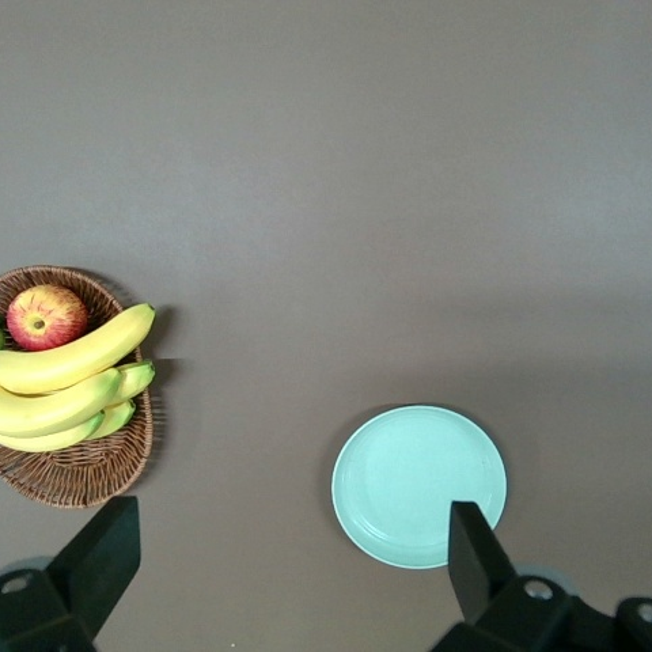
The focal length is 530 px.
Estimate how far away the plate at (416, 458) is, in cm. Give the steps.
Physical size ≈ 19.9 cm
Edges: (349, 535), (484, 433)
Apparent size = √((484 - 349)² + (535 - 433)²) = 169 px
Depth = focal length · physical size / apparent size = 530 · 19.9 / 169 = 62.4 cm
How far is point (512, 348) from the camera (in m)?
0.599
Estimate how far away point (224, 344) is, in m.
0.607
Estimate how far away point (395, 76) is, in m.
0.560
